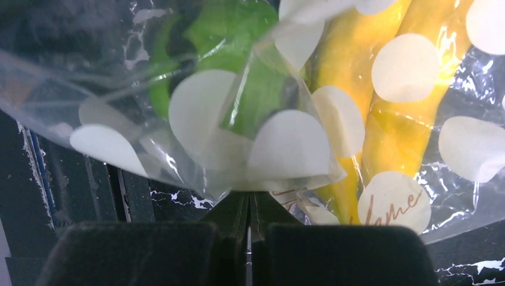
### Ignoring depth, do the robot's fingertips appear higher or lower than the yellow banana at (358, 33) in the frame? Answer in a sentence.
The robot's fingertips are lower in the frame.

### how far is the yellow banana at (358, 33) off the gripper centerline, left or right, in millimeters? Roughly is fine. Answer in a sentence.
The lateral move that lines the hand up with the yellow banana at (358, 33) is 49 mm to the right.

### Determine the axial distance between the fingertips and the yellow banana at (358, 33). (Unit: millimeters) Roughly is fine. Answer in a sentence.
The approach depth from the fingertips to the yellow banana at (358, 33) is about 15 mm.

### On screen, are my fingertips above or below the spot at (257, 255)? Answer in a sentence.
The fingertips appear above the spot at (257, 255) in the picture.

